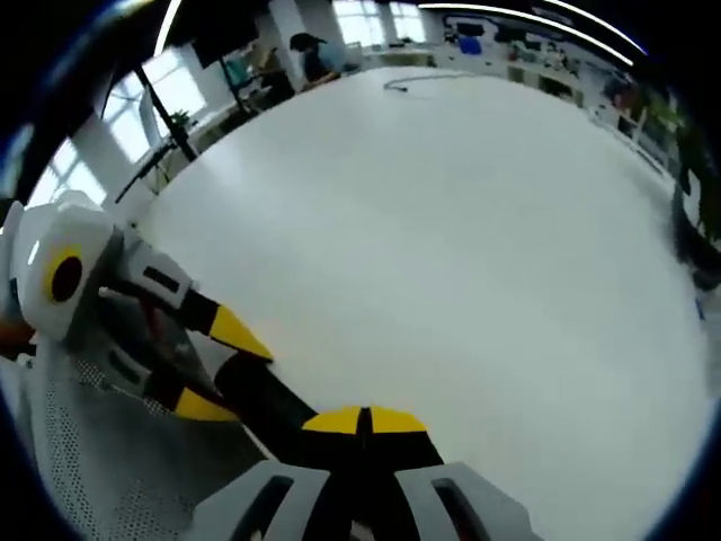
Give the depth of the surface at (552,255) relative to the camera. Measure in centimetres.
Answer:
15.3 cm.
what is distance of the surface at (475,397) to the camera
Measure in centimetres.
Answer:
12.2 cm.
How far back from the lens is the surface at (318,353), in centimetres?
Answer:
15.7 cm.
Estimate depth: the surface at (536,133). Measure in centimetres.
Answer:
25.8 cm.
If I'm looking through this camera, how far away is the surface at (392,328), in centimetres?
Answer:
15.5 cm.
how far the surface at (318,353) from the surface at (392,276)
Measure in centimetres.
Answer:
7.7 cm.
The surface at (206,369) is how far from the camera, in centimetres?
Answer:
16.0 cm.
